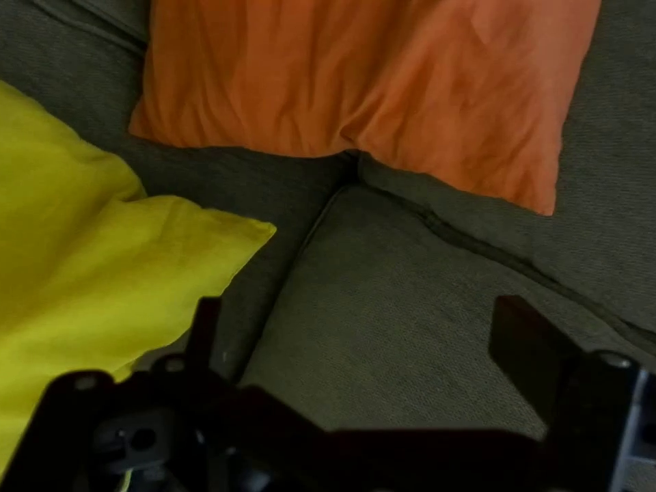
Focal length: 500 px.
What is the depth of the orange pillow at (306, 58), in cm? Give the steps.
Real size ≈ 36.7 cm
Endpoints: (150, 29), (567, 107)
Apparent size = sqrt((567 - 150)^2 + (107 - 29)^2) = 424 px
Distance = focal length * real size / apparent size = 500 * 36.7 / 424 = 43.3 cm
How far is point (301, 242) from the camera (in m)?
0.65
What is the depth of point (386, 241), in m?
0.55
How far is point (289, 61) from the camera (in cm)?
42.5
